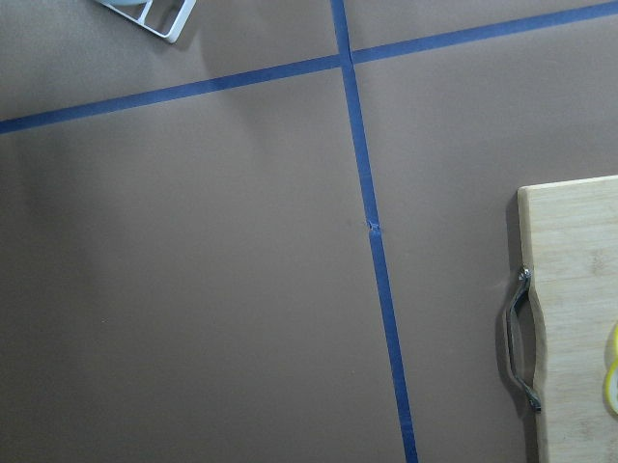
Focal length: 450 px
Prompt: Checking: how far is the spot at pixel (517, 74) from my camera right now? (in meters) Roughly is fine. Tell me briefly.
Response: Maybe 0.34 meters.

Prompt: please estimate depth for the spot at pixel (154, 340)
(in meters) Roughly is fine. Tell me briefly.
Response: Close to 0.37 meters.

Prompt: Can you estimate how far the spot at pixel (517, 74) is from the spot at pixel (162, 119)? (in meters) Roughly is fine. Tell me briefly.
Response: I'd say 0.28 meters.

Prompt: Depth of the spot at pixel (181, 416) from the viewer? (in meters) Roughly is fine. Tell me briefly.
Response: The spot at pixel (181, 416) sits about 0.38 meters away.

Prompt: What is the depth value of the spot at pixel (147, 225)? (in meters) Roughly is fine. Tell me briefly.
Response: Roughly 0.37 meters.

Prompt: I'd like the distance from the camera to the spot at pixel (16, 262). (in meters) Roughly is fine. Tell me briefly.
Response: Somewhere near 0.37 meters.

